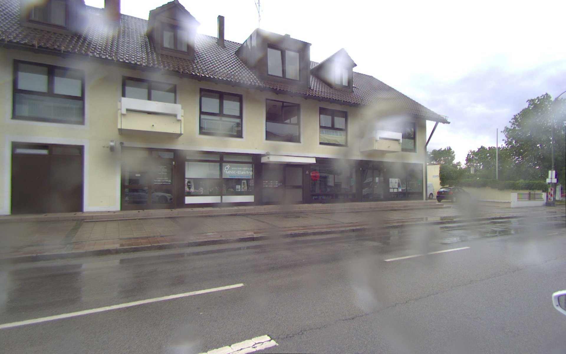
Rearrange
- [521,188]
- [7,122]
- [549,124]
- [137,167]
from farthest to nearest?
[549,124]
[521,188]
[137,167]
[7,122]

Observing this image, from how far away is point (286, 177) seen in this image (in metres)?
16.1

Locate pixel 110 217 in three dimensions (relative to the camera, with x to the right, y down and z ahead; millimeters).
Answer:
(-6478, 1377, 10770)

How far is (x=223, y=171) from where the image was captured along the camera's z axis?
14.8 m

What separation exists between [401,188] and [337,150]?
338 inches

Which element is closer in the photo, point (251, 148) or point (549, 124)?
point (251, 148)

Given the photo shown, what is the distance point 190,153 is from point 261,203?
14.2ft

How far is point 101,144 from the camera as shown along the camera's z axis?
12.0 m

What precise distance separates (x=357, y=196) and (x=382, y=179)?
2472 millimetres

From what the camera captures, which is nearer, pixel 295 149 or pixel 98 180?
pixel 98 180

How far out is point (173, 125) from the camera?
39.8 ft

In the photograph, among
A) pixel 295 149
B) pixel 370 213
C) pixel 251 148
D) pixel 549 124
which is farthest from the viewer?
pixel 549 124

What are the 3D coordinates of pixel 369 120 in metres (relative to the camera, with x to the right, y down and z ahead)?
(5.67, -3.79, 19.52)

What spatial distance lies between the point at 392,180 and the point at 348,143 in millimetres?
4708

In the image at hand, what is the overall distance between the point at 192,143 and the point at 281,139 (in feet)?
15.7

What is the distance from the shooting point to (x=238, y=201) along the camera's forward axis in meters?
14.8

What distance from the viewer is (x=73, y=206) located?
37.8 ft

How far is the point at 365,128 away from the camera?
19561 mm

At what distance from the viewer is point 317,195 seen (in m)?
17.2

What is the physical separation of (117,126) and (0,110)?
12.8ft

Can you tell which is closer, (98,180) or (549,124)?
(98,180)

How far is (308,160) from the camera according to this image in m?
15.6

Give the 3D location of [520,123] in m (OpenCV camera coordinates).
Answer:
(25.21, -5.71, 31.13)
